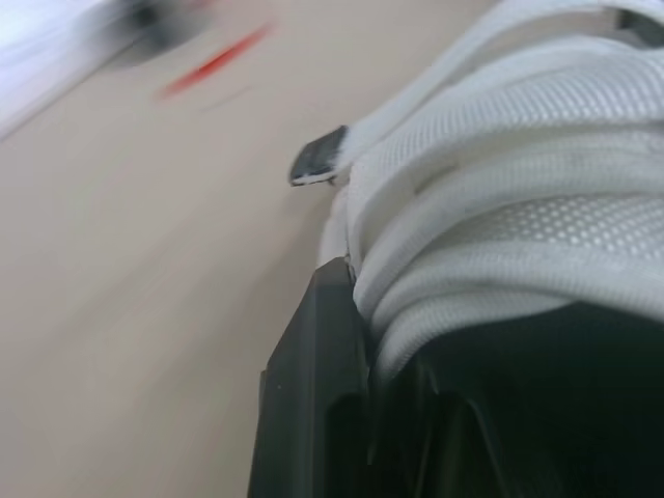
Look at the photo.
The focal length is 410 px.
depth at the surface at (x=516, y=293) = 5.7cm
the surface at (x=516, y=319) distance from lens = 5.6cm
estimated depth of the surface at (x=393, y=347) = 6.1cm
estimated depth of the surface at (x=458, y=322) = 5.8cm
